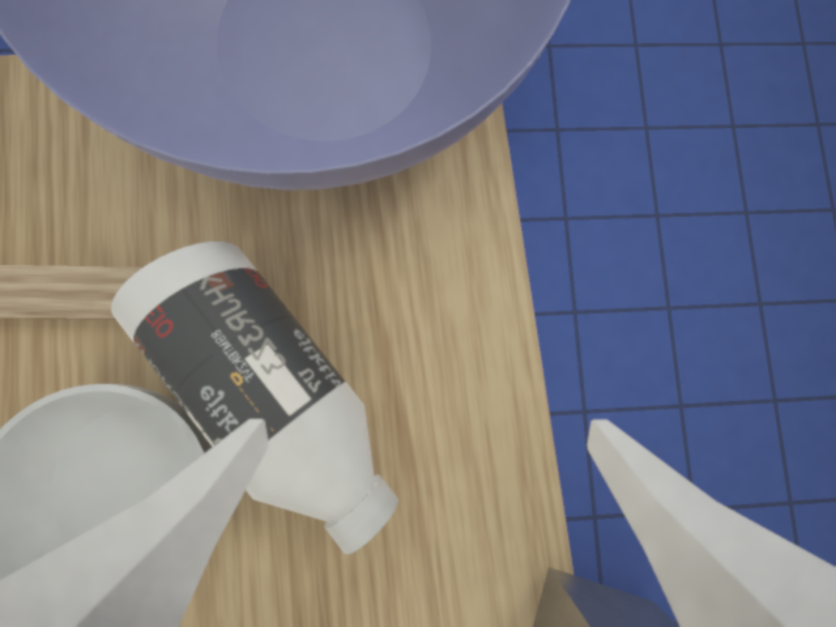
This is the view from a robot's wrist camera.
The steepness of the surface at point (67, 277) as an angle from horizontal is 0°.
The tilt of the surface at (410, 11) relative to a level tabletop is 0°.
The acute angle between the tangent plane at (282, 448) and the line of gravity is 88°.
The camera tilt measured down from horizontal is 83°.
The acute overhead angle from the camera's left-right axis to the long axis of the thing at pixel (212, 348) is 51°.
